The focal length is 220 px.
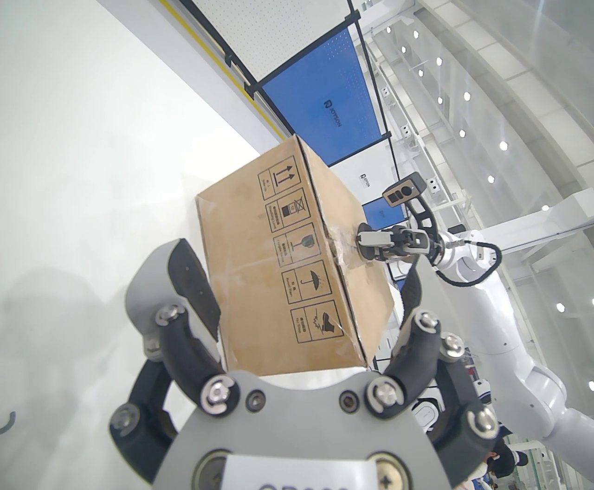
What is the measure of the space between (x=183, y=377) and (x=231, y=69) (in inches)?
102.02

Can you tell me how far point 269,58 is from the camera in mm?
1932

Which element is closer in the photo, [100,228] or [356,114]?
[100,228]

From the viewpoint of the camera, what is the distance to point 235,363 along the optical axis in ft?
0.788

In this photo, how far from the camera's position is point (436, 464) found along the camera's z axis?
0.149 feet

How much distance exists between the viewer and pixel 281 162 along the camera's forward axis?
9.85 inches

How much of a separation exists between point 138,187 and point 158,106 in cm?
13.8

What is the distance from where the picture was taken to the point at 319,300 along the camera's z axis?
21.7cm

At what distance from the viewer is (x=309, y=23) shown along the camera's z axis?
5.644ft

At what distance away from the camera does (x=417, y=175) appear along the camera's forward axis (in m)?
0.360

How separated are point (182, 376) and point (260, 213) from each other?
0.203 meters

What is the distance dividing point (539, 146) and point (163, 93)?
5793 mm

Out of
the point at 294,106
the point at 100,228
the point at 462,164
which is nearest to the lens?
the point at 100,228

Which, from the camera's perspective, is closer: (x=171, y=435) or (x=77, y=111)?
(x=171, y=435)

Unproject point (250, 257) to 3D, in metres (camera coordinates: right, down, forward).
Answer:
(-0.059, 0.015, 0.252)

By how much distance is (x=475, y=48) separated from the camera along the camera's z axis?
3996mm

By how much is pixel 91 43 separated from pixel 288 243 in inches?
12.56

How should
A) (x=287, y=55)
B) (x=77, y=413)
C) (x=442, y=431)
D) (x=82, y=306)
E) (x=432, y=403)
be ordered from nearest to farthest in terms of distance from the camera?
(x=442, y=431) < (x=77, y=413) < (x=82, y=306) < (x=432, y=403) < (x=287, y=55)

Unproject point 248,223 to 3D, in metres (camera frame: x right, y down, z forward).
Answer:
(-0.064, -0.025, 0.258)

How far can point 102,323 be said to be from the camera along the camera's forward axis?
0.169m

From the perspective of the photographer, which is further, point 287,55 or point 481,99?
point 481,99

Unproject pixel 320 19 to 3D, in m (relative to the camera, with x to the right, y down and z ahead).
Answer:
(0.133, -1.837, 1.698)

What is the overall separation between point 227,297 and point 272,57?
242.6cm
